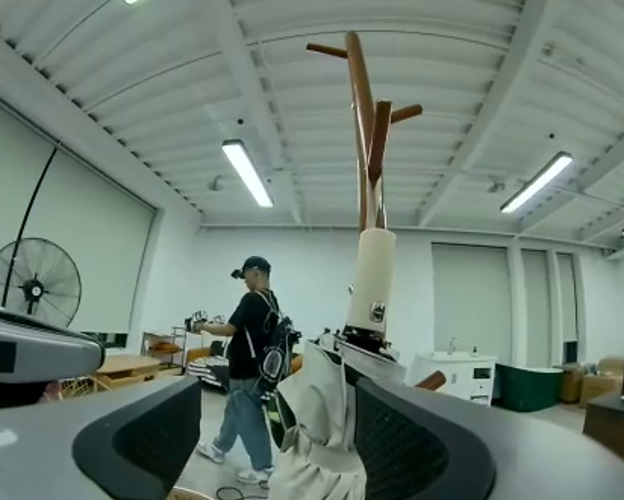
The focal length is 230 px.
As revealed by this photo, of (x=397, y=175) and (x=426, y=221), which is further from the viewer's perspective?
(x=426, y=221)

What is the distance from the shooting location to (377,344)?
0.595ft

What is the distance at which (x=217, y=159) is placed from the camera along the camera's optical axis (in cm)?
250.6

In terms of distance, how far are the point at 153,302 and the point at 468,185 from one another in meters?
4.534

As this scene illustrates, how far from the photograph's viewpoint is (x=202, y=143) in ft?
7.303

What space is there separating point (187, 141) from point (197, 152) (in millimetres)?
194

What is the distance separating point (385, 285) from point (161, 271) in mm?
3558

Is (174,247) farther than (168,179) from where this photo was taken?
Yes

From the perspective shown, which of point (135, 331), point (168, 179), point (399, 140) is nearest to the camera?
point (399, 140)

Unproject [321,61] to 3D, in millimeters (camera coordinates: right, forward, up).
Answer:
(114, 1429, 1365)

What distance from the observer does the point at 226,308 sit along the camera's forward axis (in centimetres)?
348.0

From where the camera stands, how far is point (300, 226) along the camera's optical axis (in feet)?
12.285

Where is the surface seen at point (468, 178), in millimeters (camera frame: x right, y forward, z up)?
(1899, 2519, 874)

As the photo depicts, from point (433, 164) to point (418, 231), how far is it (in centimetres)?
138.3

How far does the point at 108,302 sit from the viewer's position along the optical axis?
7.088ft

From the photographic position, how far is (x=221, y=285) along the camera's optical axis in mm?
3597

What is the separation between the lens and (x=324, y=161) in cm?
254.8
